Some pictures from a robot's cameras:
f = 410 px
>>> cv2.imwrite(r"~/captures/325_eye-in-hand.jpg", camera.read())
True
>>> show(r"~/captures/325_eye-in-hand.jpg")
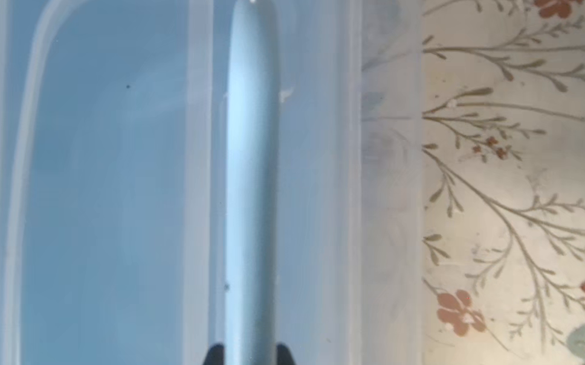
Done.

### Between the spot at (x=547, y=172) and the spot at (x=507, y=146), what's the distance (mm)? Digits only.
17

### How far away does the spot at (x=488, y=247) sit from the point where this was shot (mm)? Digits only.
184

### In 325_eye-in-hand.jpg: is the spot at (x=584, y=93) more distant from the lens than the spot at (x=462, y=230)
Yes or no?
no

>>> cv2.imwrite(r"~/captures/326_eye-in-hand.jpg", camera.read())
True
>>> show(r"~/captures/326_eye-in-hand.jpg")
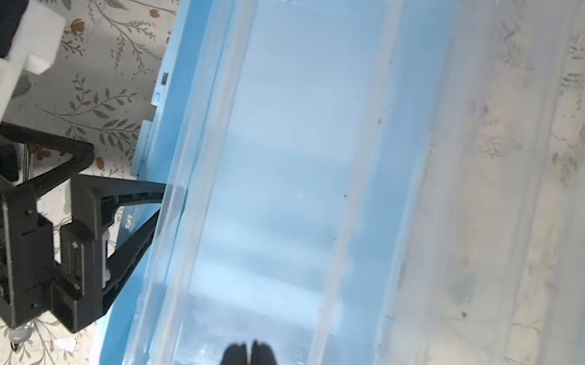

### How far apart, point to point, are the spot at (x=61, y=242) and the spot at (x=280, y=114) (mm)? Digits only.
160

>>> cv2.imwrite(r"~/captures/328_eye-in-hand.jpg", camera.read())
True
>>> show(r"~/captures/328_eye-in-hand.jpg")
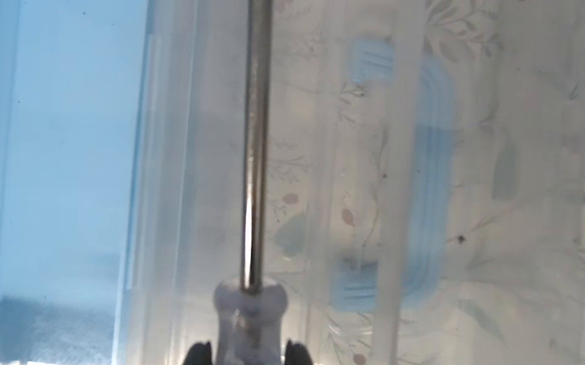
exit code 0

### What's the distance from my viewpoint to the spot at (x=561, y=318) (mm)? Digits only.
226

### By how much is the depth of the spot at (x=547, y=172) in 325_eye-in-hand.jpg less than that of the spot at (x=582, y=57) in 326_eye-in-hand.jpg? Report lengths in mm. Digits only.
131

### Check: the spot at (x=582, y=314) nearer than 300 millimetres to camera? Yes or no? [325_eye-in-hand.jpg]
yes

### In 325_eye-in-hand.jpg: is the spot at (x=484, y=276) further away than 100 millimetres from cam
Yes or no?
yes

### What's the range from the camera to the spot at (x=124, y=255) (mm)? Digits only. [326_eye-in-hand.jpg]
215

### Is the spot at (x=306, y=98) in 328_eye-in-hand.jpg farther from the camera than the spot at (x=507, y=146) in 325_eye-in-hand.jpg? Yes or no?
yes

